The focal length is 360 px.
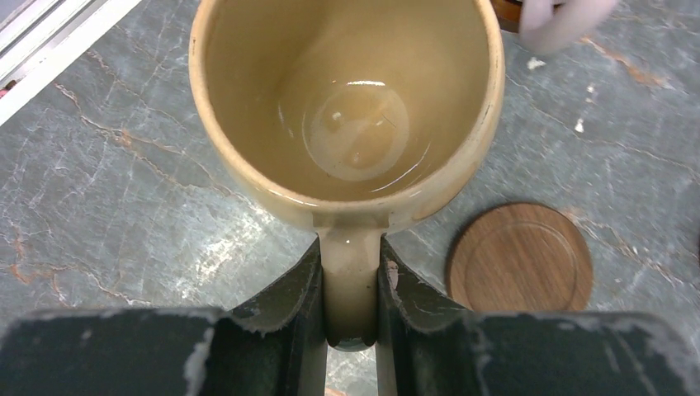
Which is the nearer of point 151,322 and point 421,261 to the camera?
point 151,322

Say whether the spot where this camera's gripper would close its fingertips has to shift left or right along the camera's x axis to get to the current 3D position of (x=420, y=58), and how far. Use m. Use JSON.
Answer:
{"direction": "right", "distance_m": 0.028}

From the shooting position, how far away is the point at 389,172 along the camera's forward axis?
6.44 inches

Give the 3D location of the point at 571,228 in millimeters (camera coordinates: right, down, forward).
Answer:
(130, 17, 213)

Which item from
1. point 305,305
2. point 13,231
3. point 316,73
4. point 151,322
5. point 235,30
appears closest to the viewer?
point 151,322

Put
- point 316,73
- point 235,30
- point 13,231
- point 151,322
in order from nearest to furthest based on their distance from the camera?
point 151,322 < point 235,30 < point 316,73 < point 13,231

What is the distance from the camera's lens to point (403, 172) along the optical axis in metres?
0.16

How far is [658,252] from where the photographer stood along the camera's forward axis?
0.22 meters

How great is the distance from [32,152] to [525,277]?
30.0 cm

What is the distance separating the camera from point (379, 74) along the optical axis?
15.9 centimetres

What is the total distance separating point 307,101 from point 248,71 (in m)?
0.04

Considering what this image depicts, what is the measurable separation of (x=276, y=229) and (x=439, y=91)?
0.406 feet

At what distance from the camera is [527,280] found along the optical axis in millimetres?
213

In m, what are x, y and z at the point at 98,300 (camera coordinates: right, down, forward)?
(-0.153, 0.060, 0.210)

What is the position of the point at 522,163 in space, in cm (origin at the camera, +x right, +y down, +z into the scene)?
(10.2, -2.2, 21.7)

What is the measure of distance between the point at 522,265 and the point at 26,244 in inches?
11.58

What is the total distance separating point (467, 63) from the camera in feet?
0.38

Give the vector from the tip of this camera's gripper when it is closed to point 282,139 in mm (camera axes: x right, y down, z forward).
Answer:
(-29, -44, 1)

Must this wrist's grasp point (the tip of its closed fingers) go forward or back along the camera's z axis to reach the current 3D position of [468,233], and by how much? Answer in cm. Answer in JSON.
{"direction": "forward", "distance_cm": 6.1}

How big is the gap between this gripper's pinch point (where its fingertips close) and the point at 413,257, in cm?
7.8

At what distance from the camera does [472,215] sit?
0.22 m

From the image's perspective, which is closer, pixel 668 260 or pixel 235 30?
pixel 235 30

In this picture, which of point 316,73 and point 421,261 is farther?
point 421,261

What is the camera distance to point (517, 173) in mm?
217

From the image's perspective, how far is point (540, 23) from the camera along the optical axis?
0.18 meters

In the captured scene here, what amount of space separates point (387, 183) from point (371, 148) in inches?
0.75

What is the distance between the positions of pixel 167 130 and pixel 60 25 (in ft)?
0.28
